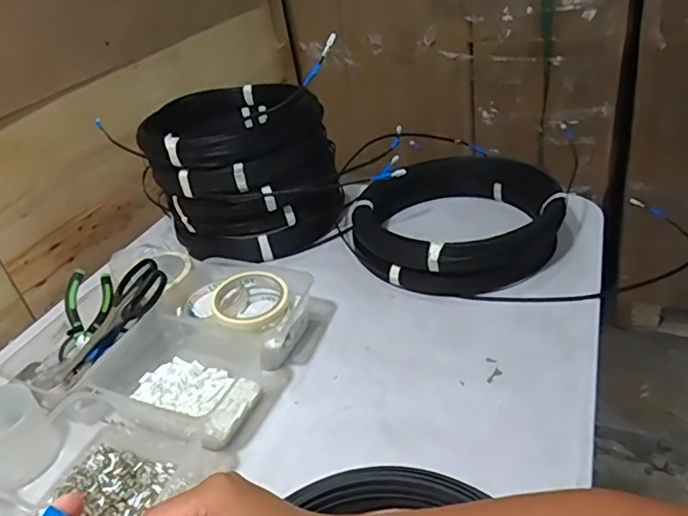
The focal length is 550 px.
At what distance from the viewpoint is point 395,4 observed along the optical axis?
1327 millimetres

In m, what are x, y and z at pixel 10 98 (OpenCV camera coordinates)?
(-0.515, -0.246, 0.847)

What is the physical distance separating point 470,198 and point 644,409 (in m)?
0.822

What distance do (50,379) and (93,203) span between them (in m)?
0.466

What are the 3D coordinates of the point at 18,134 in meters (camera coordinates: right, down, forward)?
(-0.531, -0.201, 0.895)

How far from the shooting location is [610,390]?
138.5 centimetres

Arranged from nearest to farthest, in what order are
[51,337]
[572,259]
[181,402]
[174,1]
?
[181,402], [51,337], [572,259], [174,1]

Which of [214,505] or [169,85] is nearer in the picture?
[214,505]

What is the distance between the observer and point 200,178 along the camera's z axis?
767mm

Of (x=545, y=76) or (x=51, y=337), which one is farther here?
(x=545, y=76)

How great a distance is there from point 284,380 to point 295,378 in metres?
0.014

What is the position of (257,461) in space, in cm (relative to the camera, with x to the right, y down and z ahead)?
(-8.7, 20.5, 55.4)

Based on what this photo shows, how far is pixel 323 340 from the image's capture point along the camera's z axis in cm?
68.3

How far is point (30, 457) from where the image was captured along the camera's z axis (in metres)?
0.569

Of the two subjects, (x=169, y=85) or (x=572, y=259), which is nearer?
(x=572, y=259)

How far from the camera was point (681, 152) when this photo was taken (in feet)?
4.081

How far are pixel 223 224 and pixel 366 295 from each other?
24.0 centimetres

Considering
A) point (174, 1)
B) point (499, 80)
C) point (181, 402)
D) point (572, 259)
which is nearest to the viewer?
point (181, 402)

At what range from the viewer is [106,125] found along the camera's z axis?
1.048 m

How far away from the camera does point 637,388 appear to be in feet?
4.528

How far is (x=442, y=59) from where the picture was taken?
135.7 cm

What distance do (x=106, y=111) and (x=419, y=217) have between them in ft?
2.060

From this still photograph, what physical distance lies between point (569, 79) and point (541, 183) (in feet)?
1.876
